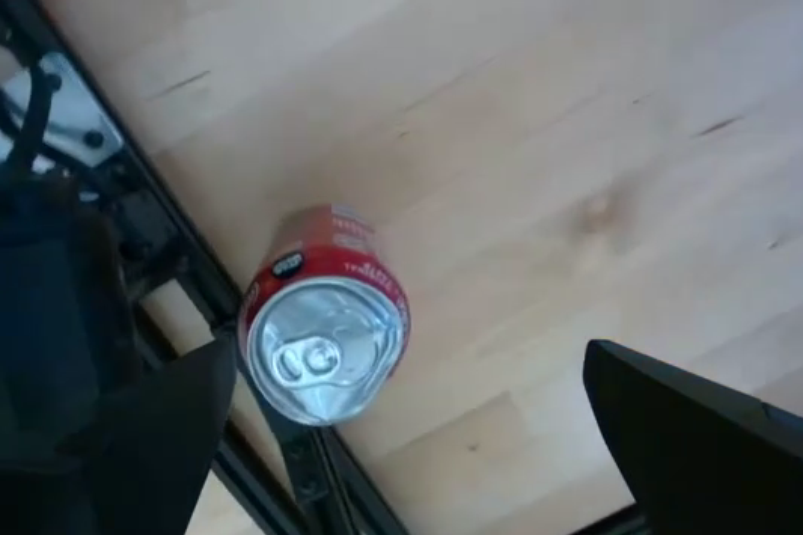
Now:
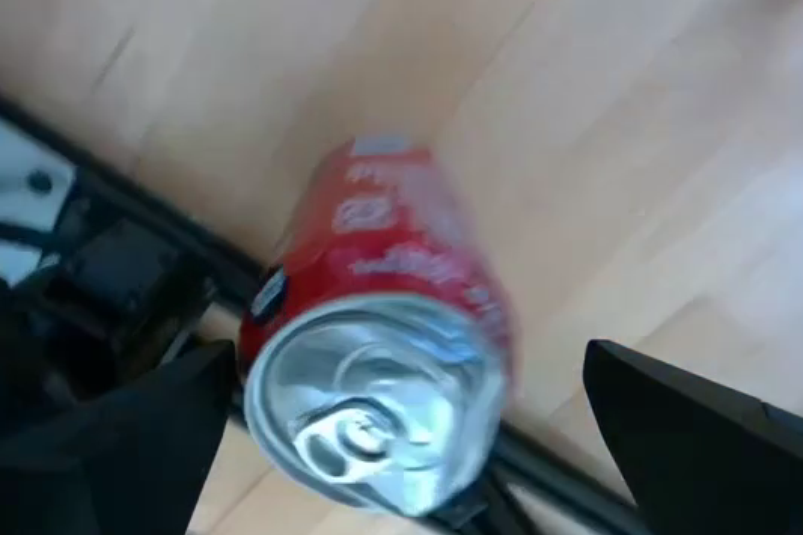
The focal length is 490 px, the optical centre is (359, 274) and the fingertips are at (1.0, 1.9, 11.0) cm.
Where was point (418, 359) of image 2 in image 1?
[366, 321]
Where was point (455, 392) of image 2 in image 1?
[380, 344]
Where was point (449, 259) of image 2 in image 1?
[391, 281]
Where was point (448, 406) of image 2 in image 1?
[374, 350]
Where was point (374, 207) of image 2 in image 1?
[355, 242]
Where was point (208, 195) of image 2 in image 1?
[203, 197]
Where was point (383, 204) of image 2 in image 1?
[360, 243]
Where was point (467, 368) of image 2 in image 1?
[389, 334]
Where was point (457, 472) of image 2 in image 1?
[358, 399]
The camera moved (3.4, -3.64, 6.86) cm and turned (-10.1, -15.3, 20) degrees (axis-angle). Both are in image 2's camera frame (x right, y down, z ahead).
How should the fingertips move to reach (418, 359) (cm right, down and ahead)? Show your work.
In image 1: (366, 321)
Lens distortion: small
Corrected for the turn = (366, 321) rotated by (10.1, 15.3, -20) degrees = (499, 207)
Shift in y = 207 - 359 = -152 px
Pixels from centre = 207 - 274 = -67 px
Depth = (focal length · move down - pixels from centre · move ahead) / shift = (490 · (-3.64) - (-67) · 6.86) / (-152) = (-1783.6 - (-459.62)) / (-152) = -1323.98 / (-152) = 8.7 cm
Right of the camera = (x - centre x) · depth / focal length = (418 - 359) · 8.7 / 490 = 1.0 cm
Down from the camera = (y - centre y) · depth / focal length = (359 - 274) · 8.7 / 490 = 1.5 cm
From the fingertips = (right, down, depth) - fingertips = (1.0, 1.5, 8.7) - (1.0, 1.9, 11.0) = (0.0, -0.4, -2.3) cm
If I closed now, would that point be between the fingertips? maybe
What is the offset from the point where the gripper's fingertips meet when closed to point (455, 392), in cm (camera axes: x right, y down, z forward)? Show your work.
In image 1: (380, 344)
Lens distortion: small
Corrected for the turn = (380, 344) rotated by (10.1, 15.3, -20) degrees = (522, 224)
Shift in y = 224 - 392 = -168 px
Pixels from centre = 224 - 274 = -50 px
Depth = (focal length · move down - pixels from centre · move ahead) / shift = (490 · (-3.64) - (-50) · 6.86) / (-168) = (-1783.6 - (-343)) / (-168) = -1440.6 / (-168) = 8.6 cm
Right of the camera = (x - centre x) · depth / focal length = (455 - 359) · 8.6 / 490 = 1.7 cm
Down from the camera = (y - centre y) · depth / focal length = (392 - 274) · 8.6 / 490 = 2.1 cm
From the fingertips = (right, down, depth) - fingertips = (1.7, 2.1, 8.6) - (1.0, 1.9, 11.0) = (0.7, 0.2, -2.4) cm
If I closed now, would that point be between the fingertips? yes
